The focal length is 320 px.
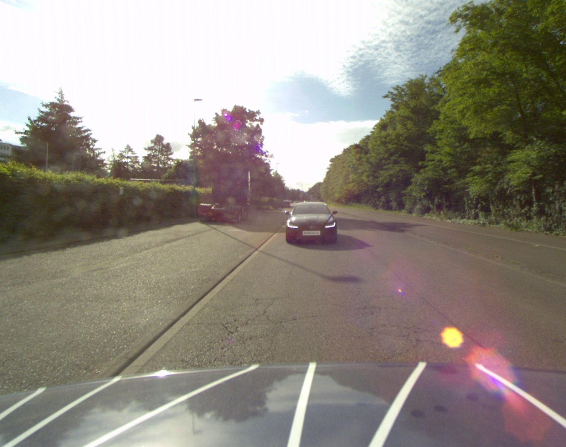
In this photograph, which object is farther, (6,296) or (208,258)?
(208,258)

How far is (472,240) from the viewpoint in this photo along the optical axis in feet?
39.6

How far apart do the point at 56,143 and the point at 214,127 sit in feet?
55.6

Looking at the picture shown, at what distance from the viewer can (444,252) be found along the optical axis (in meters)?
10.3

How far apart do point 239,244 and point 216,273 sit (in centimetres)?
449

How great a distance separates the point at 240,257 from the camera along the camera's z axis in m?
9.58

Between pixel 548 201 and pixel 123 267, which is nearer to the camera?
pixel 123 267

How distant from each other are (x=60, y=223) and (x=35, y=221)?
99 centimetres

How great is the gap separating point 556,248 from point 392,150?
25.5 metres

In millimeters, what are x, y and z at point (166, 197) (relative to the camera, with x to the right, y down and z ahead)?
(-7002, -1648, 20711)

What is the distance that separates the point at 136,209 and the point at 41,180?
5.74m

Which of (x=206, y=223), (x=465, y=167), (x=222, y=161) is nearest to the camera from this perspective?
(x=206, y=223)

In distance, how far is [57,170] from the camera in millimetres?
32948

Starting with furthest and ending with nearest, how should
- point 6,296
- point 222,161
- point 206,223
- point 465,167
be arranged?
point 222,161
point 465,167
point 206,223
point 6,296

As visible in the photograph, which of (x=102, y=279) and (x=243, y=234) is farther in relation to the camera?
(x=243, y=234)

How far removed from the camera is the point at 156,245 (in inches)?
451

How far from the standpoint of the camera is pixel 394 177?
31.3 meters

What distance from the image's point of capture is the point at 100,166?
34.6 meters

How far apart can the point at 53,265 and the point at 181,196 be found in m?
15.0

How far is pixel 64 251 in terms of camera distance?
32.5ft

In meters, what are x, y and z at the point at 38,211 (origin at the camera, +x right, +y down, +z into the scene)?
(-7.85, -0.45, 11.40)

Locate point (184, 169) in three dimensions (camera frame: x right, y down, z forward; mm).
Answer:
(-13646, -7871, 47402)

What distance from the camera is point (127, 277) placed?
716 cm
